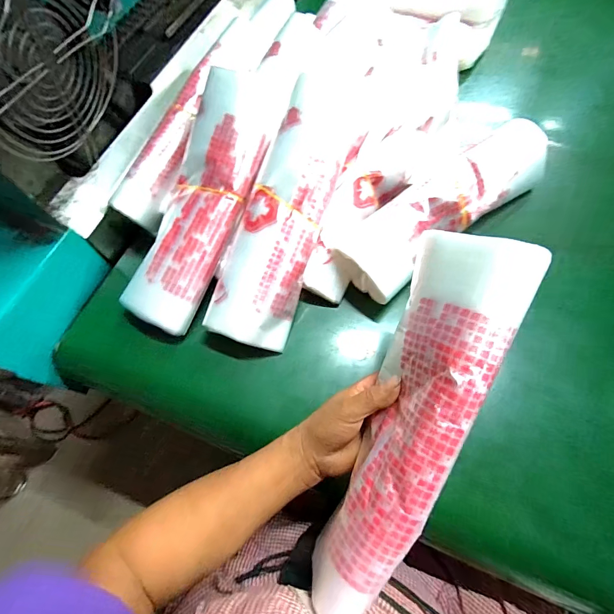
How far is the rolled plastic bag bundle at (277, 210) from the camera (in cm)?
39.9
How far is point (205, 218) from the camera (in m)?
0.390
